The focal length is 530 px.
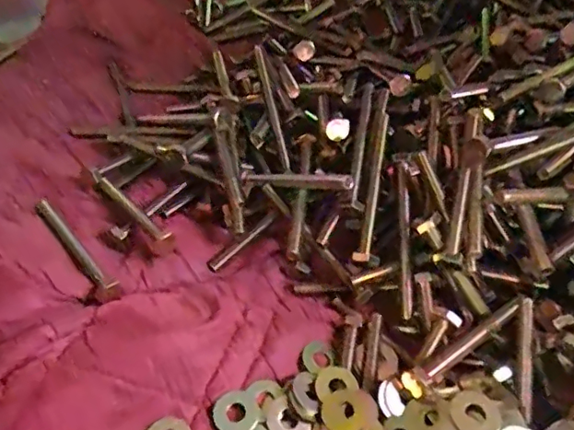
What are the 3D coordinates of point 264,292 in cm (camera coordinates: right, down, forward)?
(-1.4, 4.9, 34.0)

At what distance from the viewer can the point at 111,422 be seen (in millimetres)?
278

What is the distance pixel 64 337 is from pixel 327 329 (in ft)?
0.51

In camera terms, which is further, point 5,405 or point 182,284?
point 182,284

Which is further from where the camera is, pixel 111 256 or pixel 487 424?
pixel 111 256

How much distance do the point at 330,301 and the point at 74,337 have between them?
0.15 m

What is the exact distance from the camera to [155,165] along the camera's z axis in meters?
0.40

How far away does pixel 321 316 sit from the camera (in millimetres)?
336

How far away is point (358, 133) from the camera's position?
0.37 meters

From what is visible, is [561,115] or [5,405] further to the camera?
[561,115]

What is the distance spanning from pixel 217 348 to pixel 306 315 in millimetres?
62

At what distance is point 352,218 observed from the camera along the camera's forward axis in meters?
0.34

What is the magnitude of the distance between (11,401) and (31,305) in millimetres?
53

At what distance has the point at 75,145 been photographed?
1.327 feet

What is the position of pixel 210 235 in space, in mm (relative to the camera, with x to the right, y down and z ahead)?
(-52, 14, 363)

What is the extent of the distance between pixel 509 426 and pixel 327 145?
20.6cm

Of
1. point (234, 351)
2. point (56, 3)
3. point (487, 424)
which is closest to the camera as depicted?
point (487, 424)

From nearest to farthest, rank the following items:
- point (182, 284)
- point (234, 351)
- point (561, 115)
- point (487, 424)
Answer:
point (487, 424)
point (234, 351)
point (182, 284)
point (561, 115)

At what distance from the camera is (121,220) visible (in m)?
0.36

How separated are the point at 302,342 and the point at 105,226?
155mm

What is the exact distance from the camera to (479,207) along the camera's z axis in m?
0.33

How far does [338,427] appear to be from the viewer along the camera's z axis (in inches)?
11.18

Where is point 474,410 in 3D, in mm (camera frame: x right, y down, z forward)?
(95, 99, 274)
